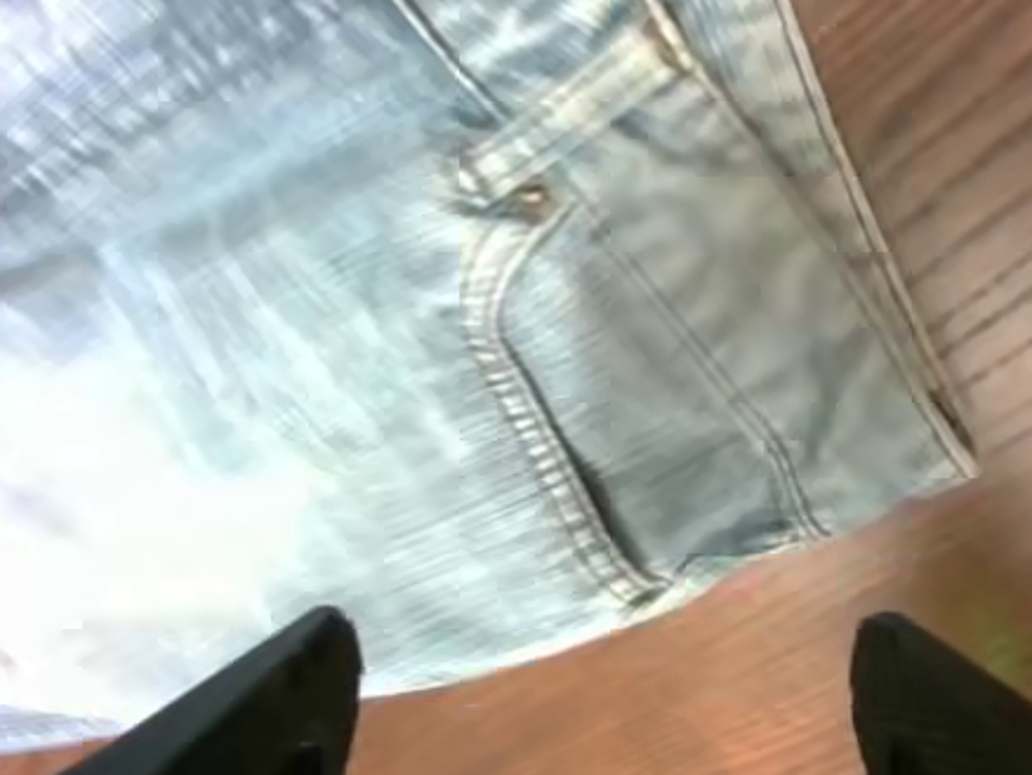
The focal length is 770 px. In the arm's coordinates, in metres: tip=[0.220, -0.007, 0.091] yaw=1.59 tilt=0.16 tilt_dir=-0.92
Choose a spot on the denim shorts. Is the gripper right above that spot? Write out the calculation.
Denim shorts: at (387, 319)
Going straight down, the gripper lands at: (658, 319)
Gap right in the image ≈ -0.066 m
Gap up in the image ≈ -0.005 m
Image right, in the arm's axes = (cos(yaw), sin(yaw)) = (cos(1.59), sin(1.59)) = (-0.019, 1.000)
Image up, in the arm's axes = (-sin(yaw), cos(yaw)) = (-1.000, -0.019)
Move = gap right · image right + gap up · image up = -0.066 · (-0.019, 1.000) + (-0.005) · (-1.000, -0.019) = (0.006, -0.066) m
Target = tip + move = (0.220, -0.007) + (0.006, -0.066) = (0.226, -0.073) m
Length of the move = √(0.006² + (-0.066)²) = 0.066 m
Lined up (within 0.02 m)? 0.066 ≥ 0.02, so no
